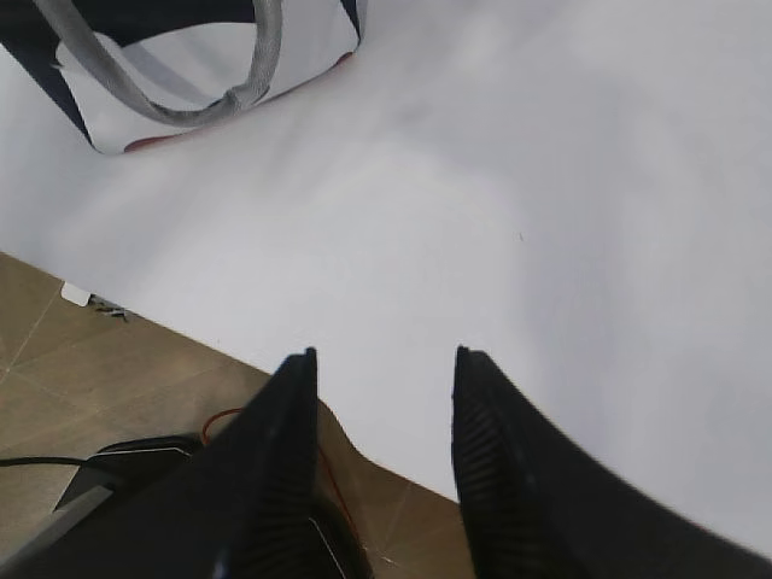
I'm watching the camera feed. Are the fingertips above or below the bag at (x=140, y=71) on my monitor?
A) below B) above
A)
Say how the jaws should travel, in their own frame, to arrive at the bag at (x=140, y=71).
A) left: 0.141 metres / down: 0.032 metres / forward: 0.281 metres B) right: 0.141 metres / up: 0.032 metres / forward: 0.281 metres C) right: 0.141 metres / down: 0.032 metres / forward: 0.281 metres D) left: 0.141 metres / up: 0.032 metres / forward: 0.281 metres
D)
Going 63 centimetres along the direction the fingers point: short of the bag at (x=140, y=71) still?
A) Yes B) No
B)
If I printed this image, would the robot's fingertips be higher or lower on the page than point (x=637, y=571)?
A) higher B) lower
A)
